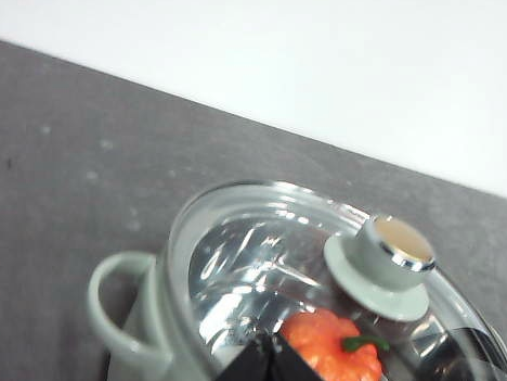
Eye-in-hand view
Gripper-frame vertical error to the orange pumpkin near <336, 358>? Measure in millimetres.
107 millimetres down
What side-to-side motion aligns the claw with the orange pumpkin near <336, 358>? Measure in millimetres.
44 millimetres to the right
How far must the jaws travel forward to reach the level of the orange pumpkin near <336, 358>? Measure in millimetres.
about 159 millimetres
